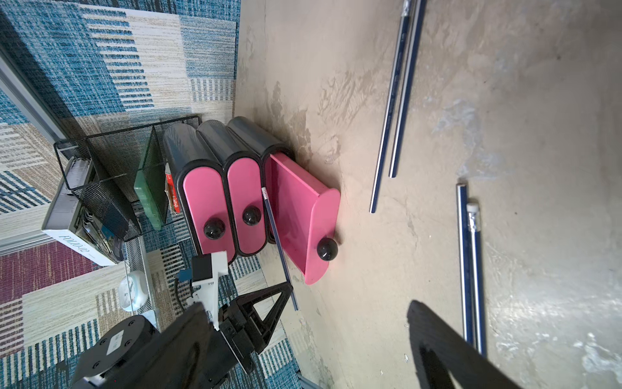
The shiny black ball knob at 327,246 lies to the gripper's right.
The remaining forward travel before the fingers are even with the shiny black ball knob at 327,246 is 18 centimetres.
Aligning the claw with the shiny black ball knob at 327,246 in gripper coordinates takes 3 centimetres to the right and 11 centimetres down.
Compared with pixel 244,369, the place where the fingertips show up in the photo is higher.
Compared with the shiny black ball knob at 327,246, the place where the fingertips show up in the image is lower.
